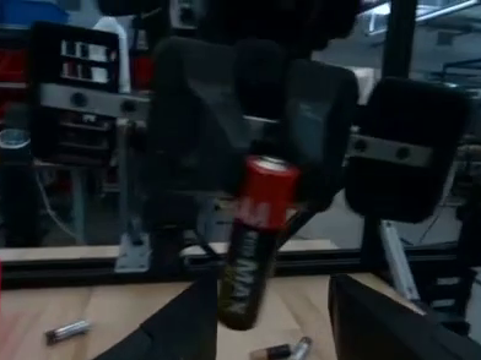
Follow the gripper's pointing line: does it get within 5cm of the red-and-black AA battery at [265, 201]? Yes.
